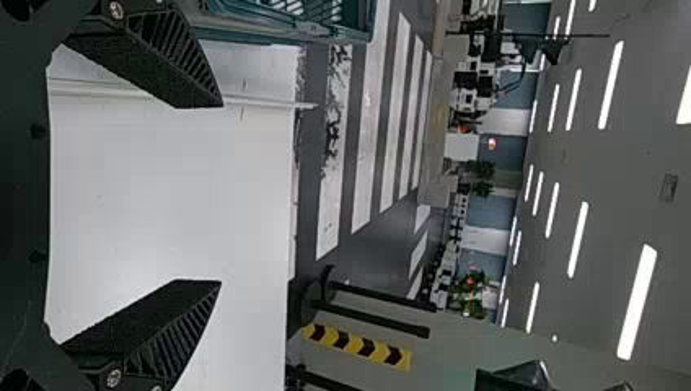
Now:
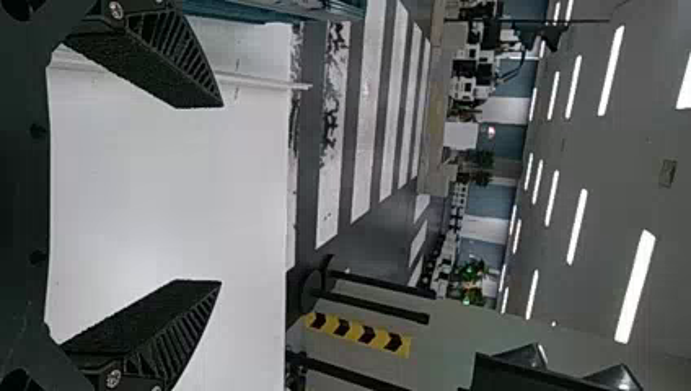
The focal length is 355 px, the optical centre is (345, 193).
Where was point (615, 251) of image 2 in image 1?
[616, 265]
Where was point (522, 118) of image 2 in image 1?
[522, 129]
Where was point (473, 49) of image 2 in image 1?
[474, 61]
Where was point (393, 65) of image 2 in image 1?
[395, 77]
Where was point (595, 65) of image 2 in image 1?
[595, 79]
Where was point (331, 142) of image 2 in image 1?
[333, 153]
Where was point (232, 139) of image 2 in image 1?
[237, 159]
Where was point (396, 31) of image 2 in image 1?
[399, 43]
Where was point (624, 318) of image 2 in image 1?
[626, 334]
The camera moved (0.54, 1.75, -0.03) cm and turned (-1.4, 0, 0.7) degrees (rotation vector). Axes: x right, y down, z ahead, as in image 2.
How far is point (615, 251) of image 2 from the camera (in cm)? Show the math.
Same point in image 1: (616, 265)
Lens distortion: small
Without the rotation = (616, 265) rotated by (1.4, 0, -0.7) degrees = (616, 253)
Disparity in y = 253 - 251 = 2 px, too small to triangulate
Estimated depth ~ 406.7 cm
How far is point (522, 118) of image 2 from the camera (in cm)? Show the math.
Same point in image 1: (522, 129)
Lens distortion: small
Without the rotation = (522, 129) rotated by (1.4, 0, -0.7) degrees = (522, 118)
Disparity in x = 522 - 522 = 0 px, too small to triangulate
Estimated depth ~ 1266.2 cm
